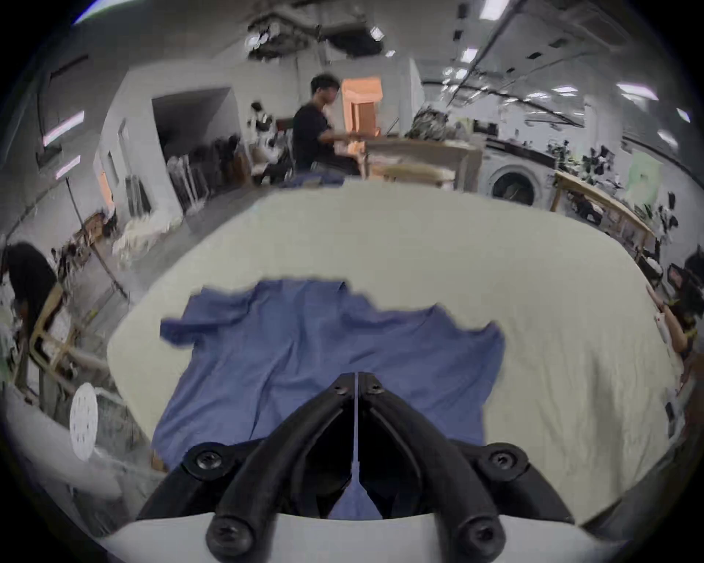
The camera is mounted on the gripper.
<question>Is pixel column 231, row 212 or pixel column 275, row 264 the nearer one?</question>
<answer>pixel column 275, row 264</answer>
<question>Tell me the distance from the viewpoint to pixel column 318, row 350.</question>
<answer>285 mm</answer>
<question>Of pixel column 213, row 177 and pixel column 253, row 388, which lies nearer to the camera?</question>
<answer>pixel column 253, row 388</answer>
